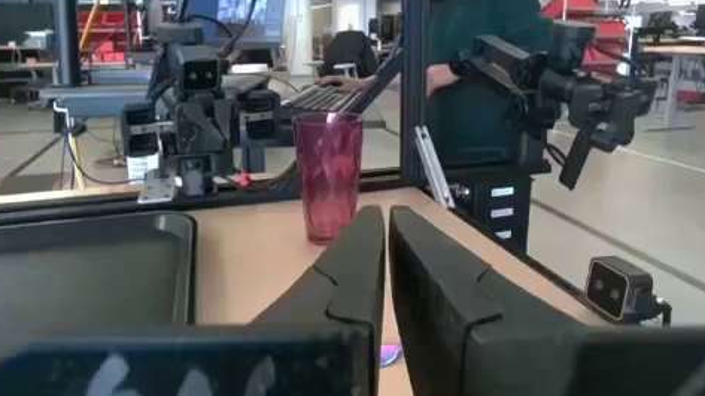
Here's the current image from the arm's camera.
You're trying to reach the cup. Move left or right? left
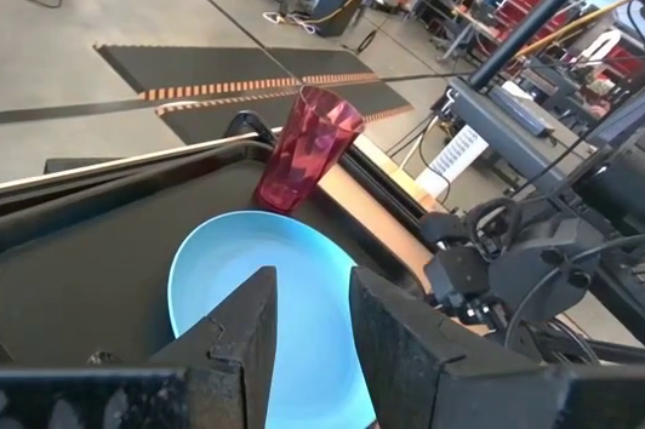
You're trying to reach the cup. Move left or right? right
